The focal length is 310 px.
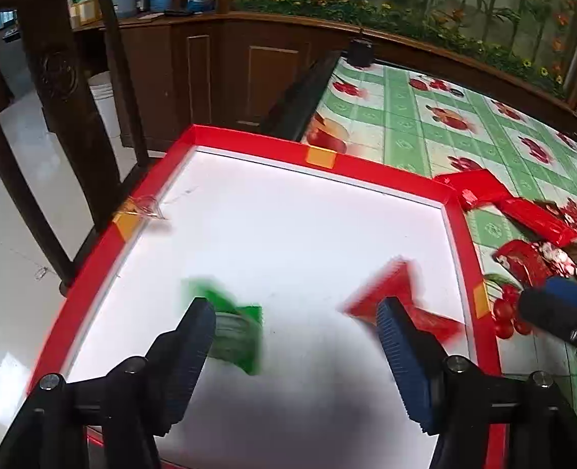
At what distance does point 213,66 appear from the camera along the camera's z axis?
1308mm

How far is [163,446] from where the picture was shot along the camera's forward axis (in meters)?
0.12

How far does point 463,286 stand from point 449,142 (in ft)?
0.90

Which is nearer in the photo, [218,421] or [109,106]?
[218,421]

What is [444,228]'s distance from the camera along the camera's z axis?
26.4cm

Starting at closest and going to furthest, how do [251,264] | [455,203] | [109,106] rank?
[251,264] < [455,203] < [109,106]

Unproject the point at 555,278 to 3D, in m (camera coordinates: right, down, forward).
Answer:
(0.166, 0.030, 0.141)

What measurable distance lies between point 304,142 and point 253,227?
13.9cm

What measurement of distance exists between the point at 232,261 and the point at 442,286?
159 mm

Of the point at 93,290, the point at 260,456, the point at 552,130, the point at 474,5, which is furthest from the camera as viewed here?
the point at 474,5

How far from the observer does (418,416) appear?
7.0cm

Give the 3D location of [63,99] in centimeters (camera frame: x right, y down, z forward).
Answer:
(-37.9, -22.0, 38.6)

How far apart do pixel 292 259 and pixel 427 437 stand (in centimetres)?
15.1

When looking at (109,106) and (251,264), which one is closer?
(251,264)

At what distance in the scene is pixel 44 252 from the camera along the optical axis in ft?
1.27

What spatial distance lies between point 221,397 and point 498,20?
164.7 centimetres

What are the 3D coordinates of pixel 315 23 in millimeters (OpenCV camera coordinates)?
(108, -880, 1088)

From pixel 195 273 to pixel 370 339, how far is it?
0.12 metres

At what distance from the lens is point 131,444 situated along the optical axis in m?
0.05

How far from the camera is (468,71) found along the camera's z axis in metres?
1.07

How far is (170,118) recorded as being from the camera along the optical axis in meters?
1.40

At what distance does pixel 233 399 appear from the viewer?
150mm
